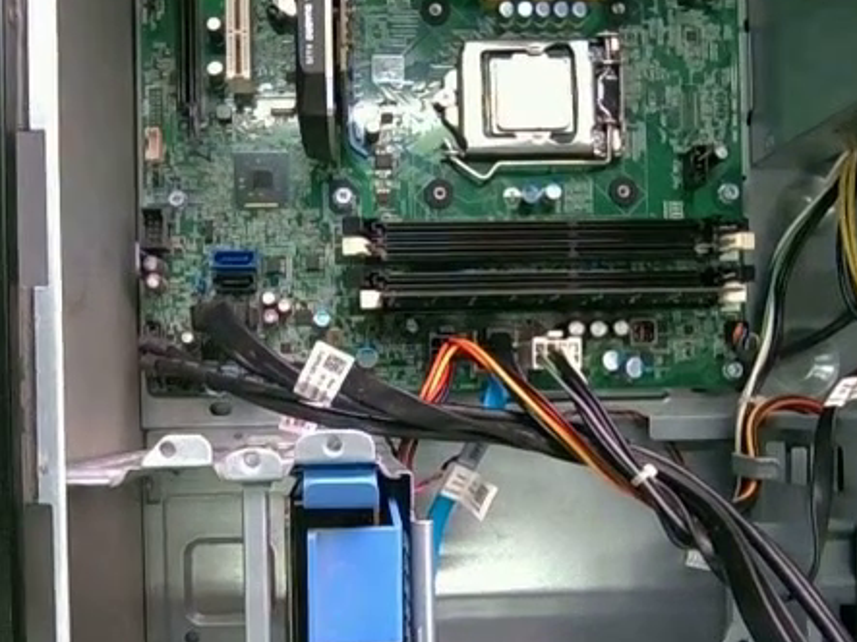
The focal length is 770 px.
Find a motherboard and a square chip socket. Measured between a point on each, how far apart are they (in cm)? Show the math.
Motherboard: pixel (414, 144), depth ≈ 30.8 cm
Square chip socket: pixel (538, 103), depth ≈ 30.4 cm
Difference in the image plane ≈ 5.2 cm
Depth difference = 30.8 - 30.4 = 0.4 cm
Straight-line distance = √(difference in the image plane² + depth difference²) = √(5.2² + 0.4²) = 5.2 cm
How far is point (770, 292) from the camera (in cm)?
30.7
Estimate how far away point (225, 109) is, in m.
0.303
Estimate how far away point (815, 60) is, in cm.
27.7
